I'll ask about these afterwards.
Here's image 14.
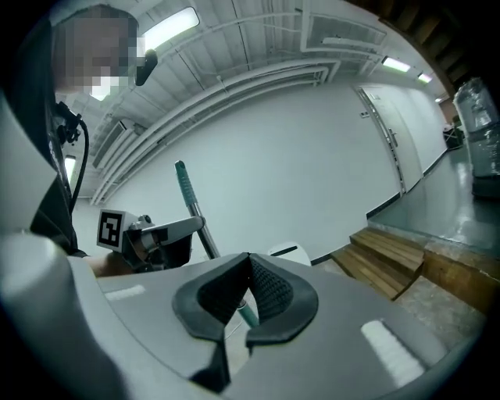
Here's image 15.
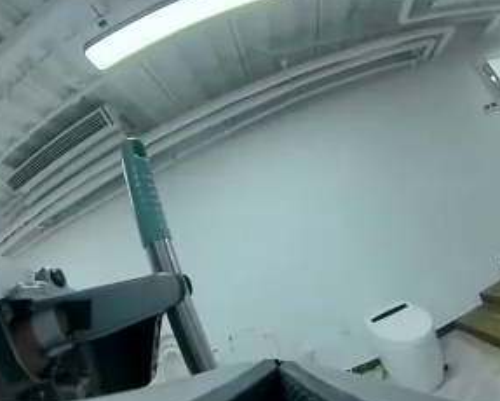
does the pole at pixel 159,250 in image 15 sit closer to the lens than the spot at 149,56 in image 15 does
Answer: yes
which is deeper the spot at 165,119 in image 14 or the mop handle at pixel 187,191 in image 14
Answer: the spot at 165,119 in image 14
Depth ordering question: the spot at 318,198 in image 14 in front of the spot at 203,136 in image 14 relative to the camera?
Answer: yes
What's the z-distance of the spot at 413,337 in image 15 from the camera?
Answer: 1.2 metres
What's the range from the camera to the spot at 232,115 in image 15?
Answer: 2.4 metres
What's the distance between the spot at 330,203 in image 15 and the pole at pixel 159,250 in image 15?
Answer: 2.1 metres
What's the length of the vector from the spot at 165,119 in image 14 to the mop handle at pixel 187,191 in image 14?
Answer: 1.6 metres
